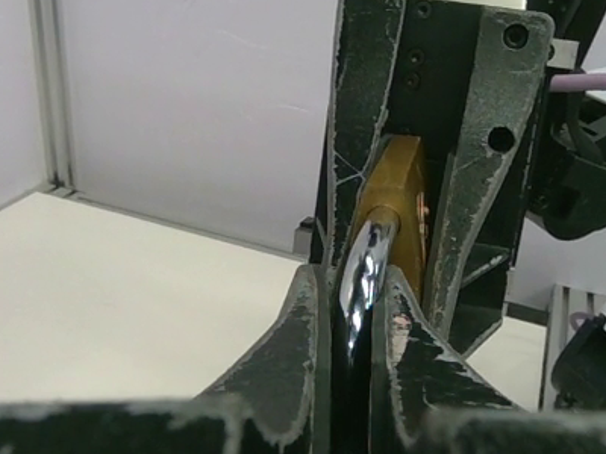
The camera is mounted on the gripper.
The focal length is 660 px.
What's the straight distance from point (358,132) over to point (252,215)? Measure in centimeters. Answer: Roughly 74.4 centimeters.
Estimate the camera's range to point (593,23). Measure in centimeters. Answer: Somewhere near 28.8 centimeters.
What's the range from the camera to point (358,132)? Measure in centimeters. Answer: Close to 18.6 centimeters.
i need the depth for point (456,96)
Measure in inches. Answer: Roughly 7.8 inches from the viewpoint.
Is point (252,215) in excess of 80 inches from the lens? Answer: no
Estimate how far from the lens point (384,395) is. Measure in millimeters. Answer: Approximately 79 millimeters.
